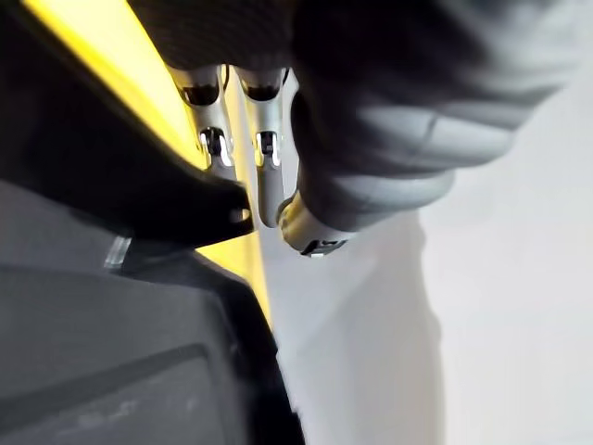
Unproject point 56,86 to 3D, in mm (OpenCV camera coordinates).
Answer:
(-36, -21, 41)

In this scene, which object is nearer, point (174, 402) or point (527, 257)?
point (174, 402)

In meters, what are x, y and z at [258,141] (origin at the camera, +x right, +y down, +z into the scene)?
(-0.024, -0.046, 0.144)

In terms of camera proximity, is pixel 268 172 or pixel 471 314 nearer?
pixel 268 172

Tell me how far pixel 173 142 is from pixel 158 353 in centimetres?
8.1

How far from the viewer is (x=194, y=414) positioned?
0.290 feet

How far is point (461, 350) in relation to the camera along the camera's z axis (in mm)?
600

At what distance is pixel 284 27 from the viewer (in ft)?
0.208

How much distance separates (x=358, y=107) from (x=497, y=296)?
2.329 feet

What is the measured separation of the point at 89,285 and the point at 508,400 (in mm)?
797

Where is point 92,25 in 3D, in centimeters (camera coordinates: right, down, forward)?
(-8.0, -7.8, 10.5)

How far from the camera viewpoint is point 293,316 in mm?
592

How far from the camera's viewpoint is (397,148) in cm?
5.9

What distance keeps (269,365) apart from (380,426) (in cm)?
58.8

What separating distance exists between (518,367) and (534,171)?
17.03 inches

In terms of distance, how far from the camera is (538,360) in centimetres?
60.1

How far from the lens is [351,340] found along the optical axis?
1.948ft

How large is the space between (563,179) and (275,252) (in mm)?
666

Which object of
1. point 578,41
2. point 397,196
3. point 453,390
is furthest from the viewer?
point 453,390

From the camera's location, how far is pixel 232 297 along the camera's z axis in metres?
0.115

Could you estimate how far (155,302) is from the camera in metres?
0.085

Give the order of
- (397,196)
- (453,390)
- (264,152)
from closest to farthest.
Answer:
(397,196) < (264,152) < (453,390)

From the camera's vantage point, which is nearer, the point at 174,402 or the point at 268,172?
the point at 174,402
